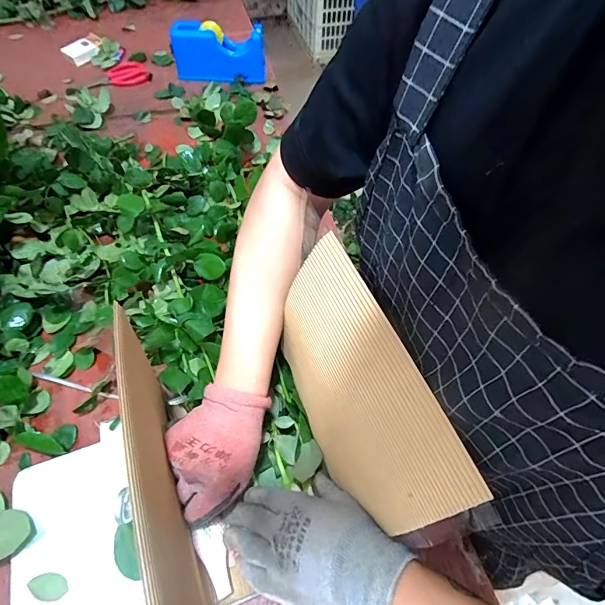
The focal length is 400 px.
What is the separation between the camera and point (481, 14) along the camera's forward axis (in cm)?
18.8

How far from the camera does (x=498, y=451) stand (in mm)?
215

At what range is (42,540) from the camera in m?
0.399

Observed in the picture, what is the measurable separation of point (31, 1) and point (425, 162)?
155.6cm

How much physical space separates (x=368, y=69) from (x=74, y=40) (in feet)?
3.789

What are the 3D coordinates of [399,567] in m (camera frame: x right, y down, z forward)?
(0.067, 0.183, 0.270)

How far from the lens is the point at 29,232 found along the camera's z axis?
613 mm

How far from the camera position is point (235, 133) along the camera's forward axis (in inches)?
27.04

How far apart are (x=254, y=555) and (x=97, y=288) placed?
16.96 inches

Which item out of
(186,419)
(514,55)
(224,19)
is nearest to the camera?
(514,55)

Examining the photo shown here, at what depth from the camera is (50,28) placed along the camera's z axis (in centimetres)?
115.1

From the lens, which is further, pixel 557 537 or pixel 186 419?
pixel 186 419

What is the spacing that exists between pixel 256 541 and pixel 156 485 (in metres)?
0.106

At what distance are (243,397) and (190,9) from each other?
4.566 feet

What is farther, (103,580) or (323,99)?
(103,580)

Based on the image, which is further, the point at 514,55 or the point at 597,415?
the point at 514,55

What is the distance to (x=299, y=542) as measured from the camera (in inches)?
12.12

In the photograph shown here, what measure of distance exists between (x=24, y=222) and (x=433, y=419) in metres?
0.640

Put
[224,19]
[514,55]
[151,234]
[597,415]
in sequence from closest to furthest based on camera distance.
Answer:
[597,415] → [514,55] → [151,234] → [224,19]

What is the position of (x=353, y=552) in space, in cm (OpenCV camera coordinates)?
(3.7, 18.4, 28.8)

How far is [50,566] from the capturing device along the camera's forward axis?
38.5cm

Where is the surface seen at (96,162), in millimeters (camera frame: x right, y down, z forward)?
(-341, -231, 657)

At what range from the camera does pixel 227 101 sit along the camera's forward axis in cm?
88.3
